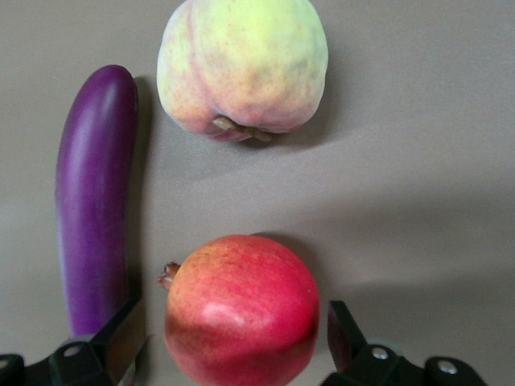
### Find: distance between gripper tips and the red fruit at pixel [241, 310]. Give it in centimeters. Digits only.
4

